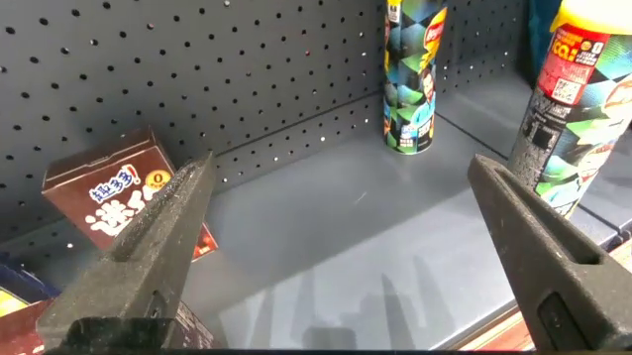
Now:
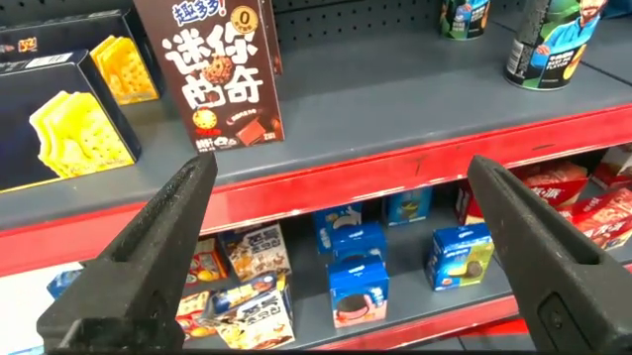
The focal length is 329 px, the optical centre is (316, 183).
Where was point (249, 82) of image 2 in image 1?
out of view
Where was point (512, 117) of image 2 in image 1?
[498, 306]
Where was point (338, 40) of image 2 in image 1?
[274, 168]
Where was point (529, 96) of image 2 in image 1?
hidden
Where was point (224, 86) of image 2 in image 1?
out of view
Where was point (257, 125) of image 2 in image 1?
out of view
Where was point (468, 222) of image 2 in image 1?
hidden
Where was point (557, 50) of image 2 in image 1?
hidden
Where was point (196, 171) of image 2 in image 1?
on the gripper
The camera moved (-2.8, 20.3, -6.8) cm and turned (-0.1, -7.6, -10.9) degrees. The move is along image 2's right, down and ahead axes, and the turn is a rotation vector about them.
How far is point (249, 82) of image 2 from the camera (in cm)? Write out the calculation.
Match in image 1: out of view, so can't triangulate
Depth by eye ≈ 27.8 cm
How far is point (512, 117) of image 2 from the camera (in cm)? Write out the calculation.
Match in image 1: (498, 306)
Lens distortion: small
Corrected for the turn = (498, 306) rotated by (0.1, 7.6, 10.9) degrees = (529, 355)
Disparity in y = 355 − 117 = 238 px
Pixels from centre = 355 − 183 = 172 px
Depth = (focal length × move down − pixels from centre × move ahead) / disparity = (329 × 20.3 − 172 × (-6.8)) / 238 = (6678.7 − (-1169.6)) / 238 = 7848.3 / 238 = 33.0 cm
